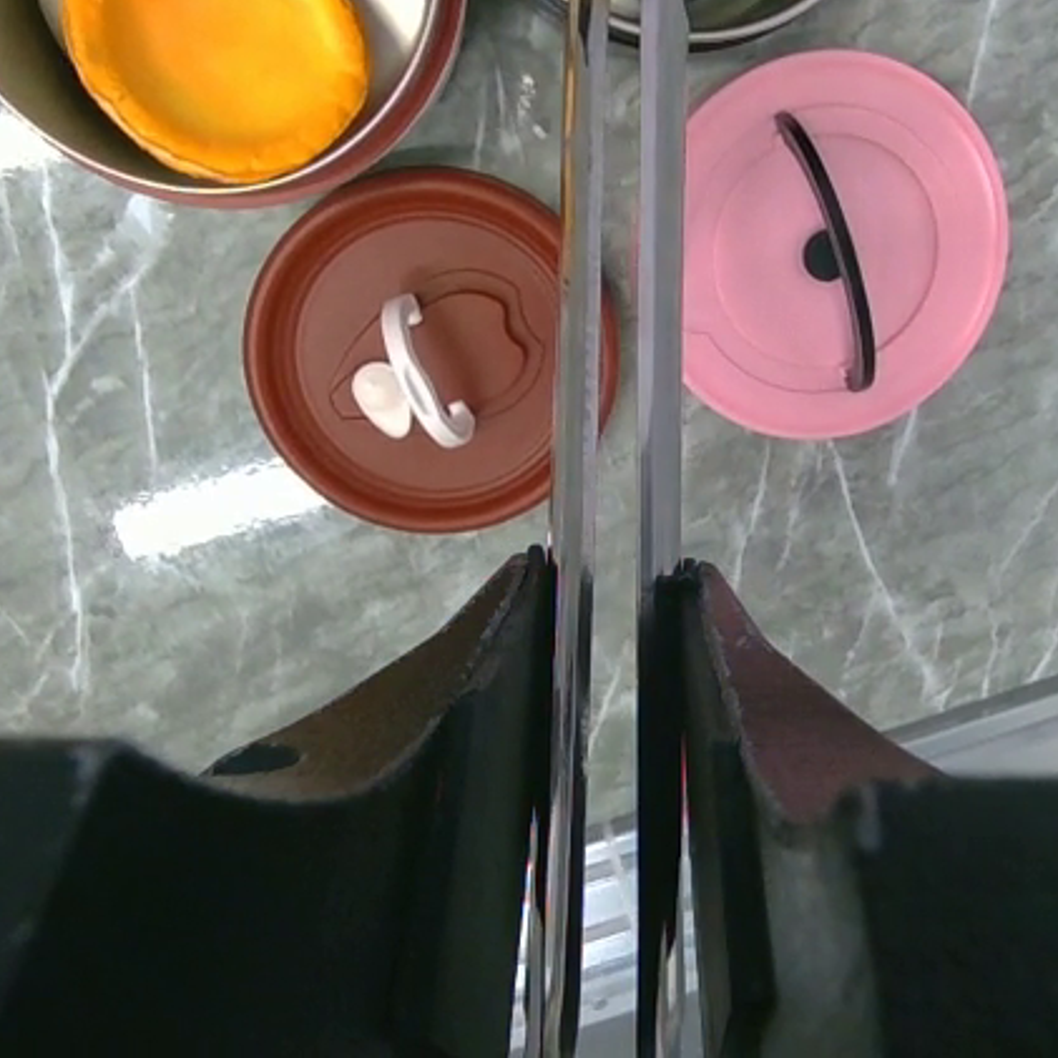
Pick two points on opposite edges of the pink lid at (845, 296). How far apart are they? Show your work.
Actual span ~ 12.0 cm
Opposite edges: (845, 51), (845, 436)
Apparent span = 436 - 51 = 385 px
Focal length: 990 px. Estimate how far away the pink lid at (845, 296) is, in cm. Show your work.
Depth = focal length * actual span / apparent span = 990 * 12.0 / 385 = 30.9 cm
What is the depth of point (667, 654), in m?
0.124
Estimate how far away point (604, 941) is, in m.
0.402
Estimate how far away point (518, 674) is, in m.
0.112
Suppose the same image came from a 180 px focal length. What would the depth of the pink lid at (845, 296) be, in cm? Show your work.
Depth = focal length * actual span / apparent span = 180 * 12.0 / 385 = 5.6 cm
